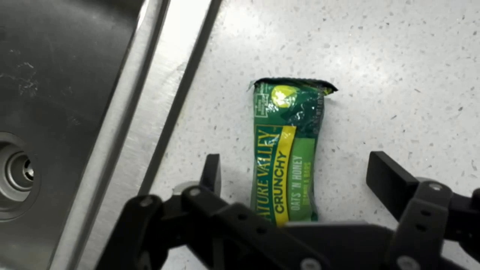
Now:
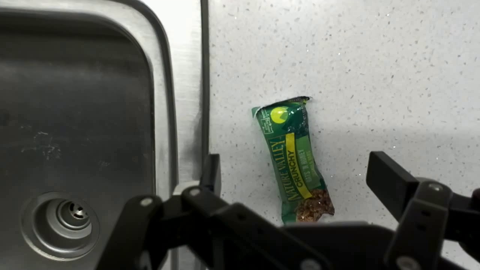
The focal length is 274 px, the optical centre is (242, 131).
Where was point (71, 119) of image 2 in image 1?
[63, 60]
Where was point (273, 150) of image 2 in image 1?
[260, 143]
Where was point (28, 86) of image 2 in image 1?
[37, 12]
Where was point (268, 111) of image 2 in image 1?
[270, 87]
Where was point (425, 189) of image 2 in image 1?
on the gripper
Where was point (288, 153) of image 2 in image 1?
[279, 155]
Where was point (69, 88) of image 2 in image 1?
[75, 27]
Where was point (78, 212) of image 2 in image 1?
[31, 172]
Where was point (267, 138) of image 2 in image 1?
[255, 124]
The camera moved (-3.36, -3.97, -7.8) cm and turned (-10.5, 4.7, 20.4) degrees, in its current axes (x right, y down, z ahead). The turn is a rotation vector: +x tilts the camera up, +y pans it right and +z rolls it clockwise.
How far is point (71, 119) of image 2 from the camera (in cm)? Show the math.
In image 1: (63, 60)
Lens distortion: small
With the camera's turn undone = (63, 60) rotated by (10.5, -4.7, -20.4) degrees = (-5, 79)
Disparity in x = -5 - 71 = -76 px
Pixels from centre = -5 - 242 = -247 px
Depth = (focal length * move right - pixels from centre * move ahead) / disparity = (274 * (-3.36) - (-247) * (-7.8)) / (-76) = (-920.64 - 1926.6) / (-76) = -2847.24 / (-76) = 37.5 cm
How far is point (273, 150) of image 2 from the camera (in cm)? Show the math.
In image 1: (260, 143)
Lens distortion: small
With the camera's turn undone = (260, 143) rotated by (10.5, -4.7, -20.4) degrees = (232, 90)
Disparity in y = 90 - 150 = -60 px
Pixels from centre = 90 - 131 = -41 px
Depth = (focal length * move down - pixels from centre * move ahead) / disparity = (274 * (-3.97) - (-41) * (-7.8)) / (-60) = (-1087.78 - 319.8) / (-60) = -1407.58 / (-60) = 23.5 cm
